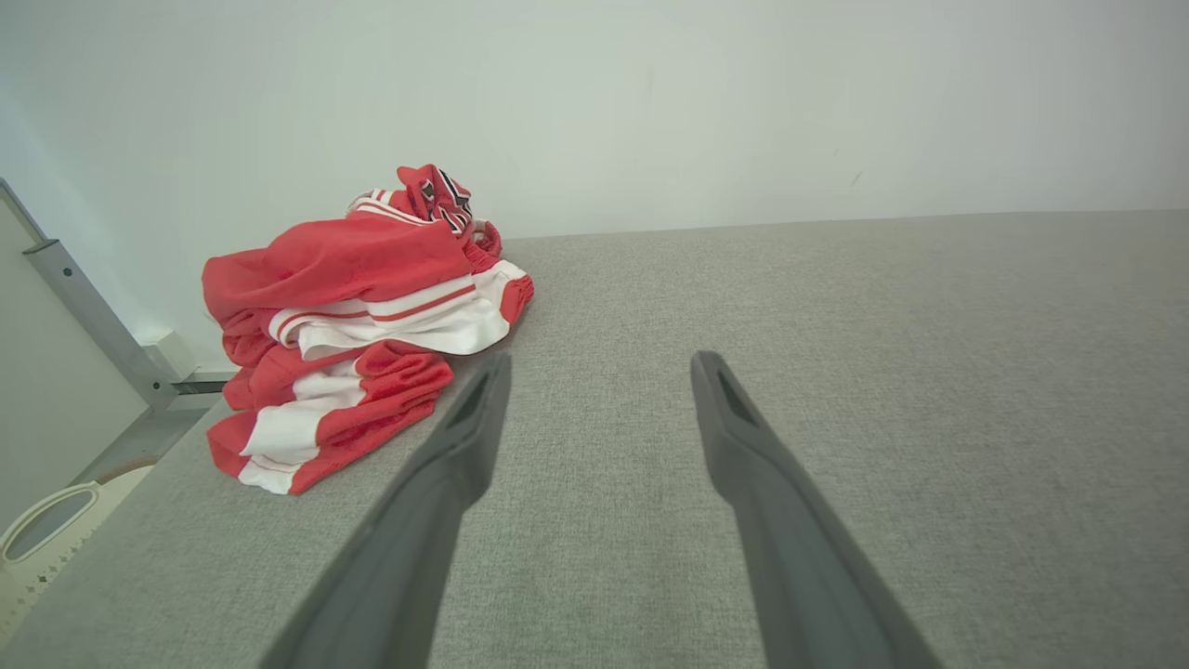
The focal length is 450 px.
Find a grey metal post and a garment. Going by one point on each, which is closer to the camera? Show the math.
Grey metal post: at (94, 317), depth ~ 68.6 cm
Garment: at (362, 307), depth ~ 26.0 cm
Depths: 26.0 < 68.6
Closer: garment
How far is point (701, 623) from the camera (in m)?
0.17
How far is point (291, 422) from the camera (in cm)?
23.7
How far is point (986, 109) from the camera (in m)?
0.53
